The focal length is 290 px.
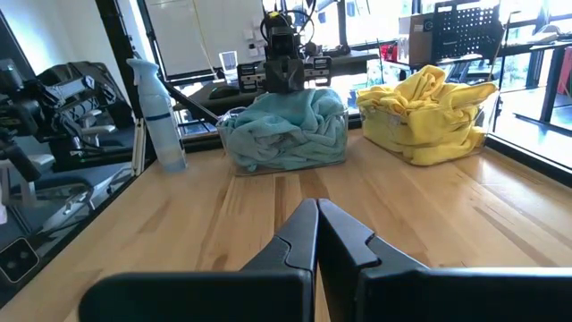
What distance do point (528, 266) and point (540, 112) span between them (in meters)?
3.65

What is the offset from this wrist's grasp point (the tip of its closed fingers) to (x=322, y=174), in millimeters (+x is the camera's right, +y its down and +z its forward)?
(45, 6, 427)

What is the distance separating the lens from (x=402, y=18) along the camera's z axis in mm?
2322

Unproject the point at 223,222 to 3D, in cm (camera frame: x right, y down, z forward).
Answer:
(-10.3, 9.1, 43.4)

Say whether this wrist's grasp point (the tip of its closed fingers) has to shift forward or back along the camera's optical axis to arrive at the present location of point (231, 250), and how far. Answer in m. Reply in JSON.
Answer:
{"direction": "forward", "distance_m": 0.260}

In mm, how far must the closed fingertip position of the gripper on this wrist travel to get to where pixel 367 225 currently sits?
289

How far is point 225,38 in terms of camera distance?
2.69 meters

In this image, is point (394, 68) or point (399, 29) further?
point (394, 68)

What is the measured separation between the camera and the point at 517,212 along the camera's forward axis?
0.36m

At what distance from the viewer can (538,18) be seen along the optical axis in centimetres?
267.2

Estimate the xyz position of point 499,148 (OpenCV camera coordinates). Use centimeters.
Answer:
(37.4, -2.3, 51.9)

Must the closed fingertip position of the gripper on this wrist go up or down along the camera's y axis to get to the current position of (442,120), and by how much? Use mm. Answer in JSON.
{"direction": "up", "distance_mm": 87}

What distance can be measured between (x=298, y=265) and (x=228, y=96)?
43.62 inches

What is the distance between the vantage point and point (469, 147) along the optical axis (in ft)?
1.67

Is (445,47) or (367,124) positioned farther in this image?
(445,47)

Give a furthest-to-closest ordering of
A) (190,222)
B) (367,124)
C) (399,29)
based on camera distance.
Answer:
(399,29) → (367,124) → (190,222)

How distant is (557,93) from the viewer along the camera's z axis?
3067mm

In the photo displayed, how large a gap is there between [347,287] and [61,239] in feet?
1.74

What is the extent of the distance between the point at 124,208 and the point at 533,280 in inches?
23.15

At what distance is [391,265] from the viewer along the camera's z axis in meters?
0.06

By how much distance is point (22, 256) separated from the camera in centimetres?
36.7

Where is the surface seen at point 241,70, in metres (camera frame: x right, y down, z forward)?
(-0.097, -0.175, 0.555)

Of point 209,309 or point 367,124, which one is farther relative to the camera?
point 367,124

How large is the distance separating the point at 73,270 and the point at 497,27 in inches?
110.21

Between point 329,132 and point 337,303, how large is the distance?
1.568 ft

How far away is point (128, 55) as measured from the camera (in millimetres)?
652

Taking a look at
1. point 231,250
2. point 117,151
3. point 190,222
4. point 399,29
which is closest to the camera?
point 231,250
